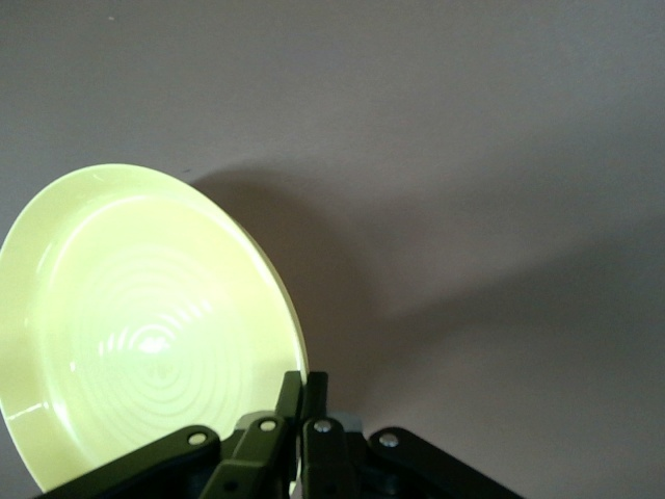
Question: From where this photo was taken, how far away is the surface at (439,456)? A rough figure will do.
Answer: Approximately 10 centimeters

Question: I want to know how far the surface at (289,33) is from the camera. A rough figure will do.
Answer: Approximately 23 centimeters

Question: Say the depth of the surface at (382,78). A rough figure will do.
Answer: Approximately 23 centimeters

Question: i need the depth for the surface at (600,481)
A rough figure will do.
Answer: Approximately 25 centimeters

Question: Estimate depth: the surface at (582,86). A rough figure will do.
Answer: Approximately 22 centimeters

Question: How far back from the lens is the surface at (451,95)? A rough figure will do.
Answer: Approximately 23 centimeters

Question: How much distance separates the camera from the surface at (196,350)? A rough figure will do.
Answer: Approximately 21 centimeters

